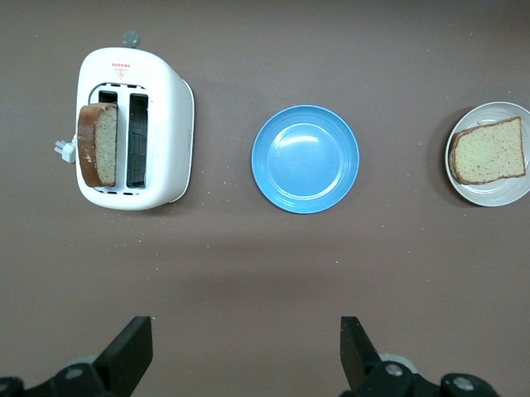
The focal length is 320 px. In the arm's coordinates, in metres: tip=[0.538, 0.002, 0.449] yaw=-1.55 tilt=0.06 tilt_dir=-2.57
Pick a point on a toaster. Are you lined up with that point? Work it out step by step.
Toaster: pixel (129, 78)
Going straight down, the gripper lands at: (255, 202)
Error right in the image ≈ -0.163 m
Error up in the image ≈ 0.194 m
Image right, in the arm's axes = (cos(yaw), sin(yaw)) = (cos(-1.55), sin(-1.55)) = (0.021, -1.000)
Image up, in the arm's axes = (-sin(yaw), cos(yaw)) = (1.000, 0.021)
Move = error right · image right + error up · image up = -0.163 · (0.021, -1.000) + 0.194 · (1.000, 0.021) = (0.191, 0.167) m
Goal = tip + move = (0.538, 0.002) + (0.191, 0.167) = (0.729, 0.169) m
Length of the move = √(0.191² + 0.167²) = 0.254 m
Lined up (within 0.02 m)? 0.254 ≥ 0.02, so no
